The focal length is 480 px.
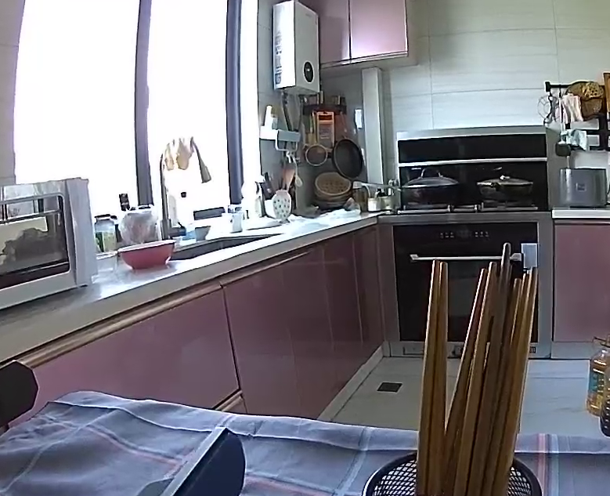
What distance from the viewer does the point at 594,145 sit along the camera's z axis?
93.88 inches

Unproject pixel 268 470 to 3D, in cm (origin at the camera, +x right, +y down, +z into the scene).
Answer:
(-4.1, 19.7, 40.3)

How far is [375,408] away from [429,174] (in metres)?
1.399

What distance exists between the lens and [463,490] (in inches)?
8.57

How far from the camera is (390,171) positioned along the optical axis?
2.990 m

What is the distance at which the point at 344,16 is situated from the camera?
2.734 m

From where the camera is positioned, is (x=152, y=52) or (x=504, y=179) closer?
(x=152, y=52)

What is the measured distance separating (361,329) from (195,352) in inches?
51.85

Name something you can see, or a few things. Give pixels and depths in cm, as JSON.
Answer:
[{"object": "chopsticks", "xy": [477, 366], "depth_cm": 24.1}]

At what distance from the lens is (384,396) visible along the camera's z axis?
2.100 meters

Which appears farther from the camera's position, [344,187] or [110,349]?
[344,187]

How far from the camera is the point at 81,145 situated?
1650 millimetres

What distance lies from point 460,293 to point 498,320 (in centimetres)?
225.1

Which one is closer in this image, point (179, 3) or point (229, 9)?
point (179, 3)

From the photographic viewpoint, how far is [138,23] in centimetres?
186.1

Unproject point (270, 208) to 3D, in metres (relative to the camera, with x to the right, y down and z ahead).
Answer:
(-0.186, -0.206, 2.550)

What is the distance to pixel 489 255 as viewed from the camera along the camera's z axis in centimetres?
228.0

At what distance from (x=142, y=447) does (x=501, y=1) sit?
10.003ft
